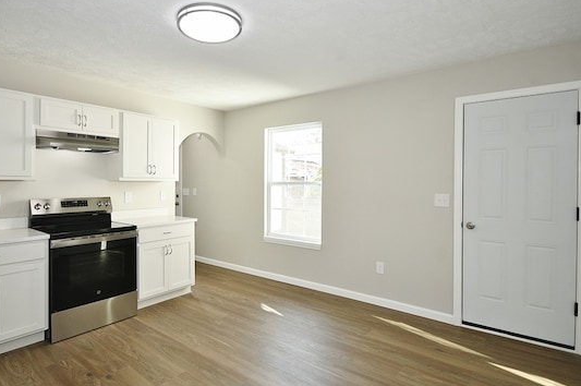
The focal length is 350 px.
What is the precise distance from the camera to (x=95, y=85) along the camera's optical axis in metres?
3.74

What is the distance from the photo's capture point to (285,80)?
3.77m

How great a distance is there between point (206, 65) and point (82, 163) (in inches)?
69.6

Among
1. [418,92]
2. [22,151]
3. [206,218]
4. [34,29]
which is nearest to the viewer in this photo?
[34,29]

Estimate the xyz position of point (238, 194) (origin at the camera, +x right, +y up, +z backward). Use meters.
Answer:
(-0.81, -0.02, -5.29)

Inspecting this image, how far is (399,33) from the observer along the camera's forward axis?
2.66m

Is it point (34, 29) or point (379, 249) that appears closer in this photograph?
point (34, 29)

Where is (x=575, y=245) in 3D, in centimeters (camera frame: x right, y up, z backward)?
(230, -42, -299)

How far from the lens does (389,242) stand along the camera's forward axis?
391 centimetres

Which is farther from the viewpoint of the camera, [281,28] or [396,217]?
[396,217]

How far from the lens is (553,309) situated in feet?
10.2

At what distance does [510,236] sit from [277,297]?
2.48 meters

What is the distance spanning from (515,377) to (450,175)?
174cm

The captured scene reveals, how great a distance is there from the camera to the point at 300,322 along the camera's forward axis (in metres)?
3.48

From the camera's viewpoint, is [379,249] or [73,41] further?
[379,249]

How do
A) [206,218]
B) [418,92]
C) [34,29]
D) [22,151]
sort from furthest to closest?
[206,218], [418,92], [22,151], [34,29]

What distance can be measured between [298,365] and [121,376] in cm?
128

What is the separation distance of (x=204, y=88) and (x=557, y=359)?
4179 mm

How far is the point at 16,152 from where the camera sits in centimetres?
292

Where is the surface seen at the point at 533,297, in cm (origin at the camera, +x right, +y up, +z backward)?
(209, -90, -318)

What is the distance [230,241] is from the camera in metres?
5.41

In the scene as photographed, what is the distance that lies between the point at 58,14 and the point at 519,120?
12.3 feet

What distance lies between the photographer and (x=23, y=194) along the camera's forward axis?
10.5ft
